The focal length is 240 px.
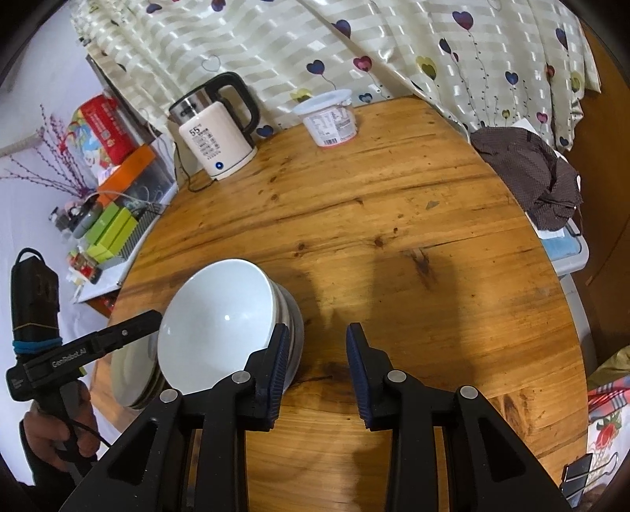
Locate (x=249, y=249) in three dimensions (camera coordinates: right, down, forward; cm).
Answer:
(-8.9, -2.4, 31.8)

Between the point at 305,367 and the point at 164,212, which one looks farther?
the point at 164,212

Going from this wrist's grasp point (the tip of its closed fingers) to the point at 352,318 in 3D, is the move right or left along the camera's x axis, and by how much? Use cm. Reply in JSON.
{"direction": "right", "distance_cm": 3.1}

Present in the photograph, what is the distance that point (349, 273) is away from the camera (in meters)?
0.23

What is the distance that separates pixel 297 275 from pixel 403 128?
0.34 metres

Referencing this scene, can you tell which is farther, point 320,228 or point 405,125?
point 405,125

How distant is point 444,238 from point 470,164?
145mm

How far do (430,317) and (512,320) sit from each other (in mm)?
72

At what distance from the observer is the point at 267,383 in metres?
0.08

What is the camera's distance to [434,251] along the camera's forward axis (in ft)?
0.68

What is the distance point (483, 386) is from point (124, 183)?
3.146 feet

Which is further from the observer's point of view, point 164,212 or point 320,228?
point 164,212

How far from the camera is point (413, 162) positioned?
297 mm

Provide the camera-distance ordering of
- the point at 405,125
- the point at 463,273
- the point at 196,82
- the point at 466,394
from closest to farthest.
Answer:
the point at 466,394 → the point at 463,273 → the point at 405,125 → the point at 196,82

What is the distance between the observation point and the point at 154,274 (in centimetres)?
41.0

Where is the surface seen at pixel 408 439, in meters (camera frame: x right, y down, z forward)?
(0.025, 0.046, 0.049)

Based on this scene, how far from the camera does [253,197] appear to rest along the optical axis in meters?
0.41

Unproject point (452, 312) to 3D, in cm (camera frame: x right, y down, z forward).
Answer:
(11.0, 3.6, 16.8)

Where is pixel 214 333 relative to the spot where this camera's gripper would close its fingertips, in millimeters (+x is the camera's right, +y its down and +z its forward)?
(-82, 17, 49)

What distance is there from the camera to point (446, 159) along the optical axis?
0.907ft

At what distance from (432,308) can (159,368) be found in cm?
29.2

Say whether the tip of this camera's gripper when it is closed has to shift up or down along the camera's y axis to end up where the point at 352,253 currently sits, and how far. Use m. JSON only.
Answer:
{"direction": "up", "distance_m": 0.051}

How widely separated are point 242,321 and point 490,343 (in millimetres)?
193

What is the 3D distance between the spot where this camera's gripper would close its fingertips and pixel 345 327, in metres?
0.08

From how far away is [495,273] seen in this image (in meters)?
0.17

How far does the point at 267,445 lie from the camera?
158 millimetres

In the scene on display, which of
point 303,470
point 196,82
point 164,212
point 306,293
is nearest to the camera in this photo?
point 303,470
